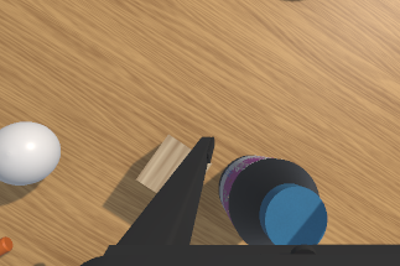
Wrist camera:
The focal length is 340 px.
How far do I need to slide sideways to line up with the block near <164, 164>, in inches? Round it.
=> 3 inches to the left
From the wrist cam's point of view, where is the ball near <22, 154> relative to the gripper's aim, horizontally and vertically, in inches? Round it.
=> 7 inches to the left, 1 inch down
How far does the ball near <22, 154> lie from the point of view of this shot, in inches? Round it.
=> 8 inches
